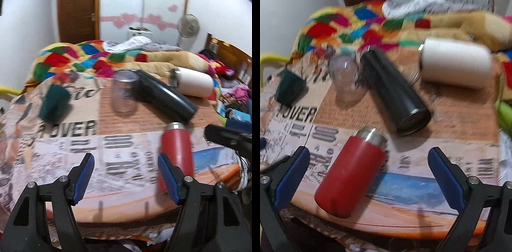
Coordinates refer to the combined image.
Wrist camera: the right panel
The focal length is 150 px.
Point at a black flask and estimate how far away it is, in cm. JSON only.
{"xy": [394, 90], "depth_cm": 22.1}
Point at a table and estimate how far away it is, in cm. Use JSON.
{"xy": [456, 117], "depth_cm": 22.5}
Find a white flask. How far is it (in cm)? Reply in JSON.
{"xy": [454, 64], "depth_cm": 21.5}
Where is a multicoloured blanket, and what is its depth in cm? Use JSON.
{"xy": [372, 23], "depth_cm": 72.7}
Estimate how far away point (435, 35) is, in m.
0.51
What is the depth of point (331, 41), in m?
0.66
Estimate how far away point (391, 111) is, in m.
0.21
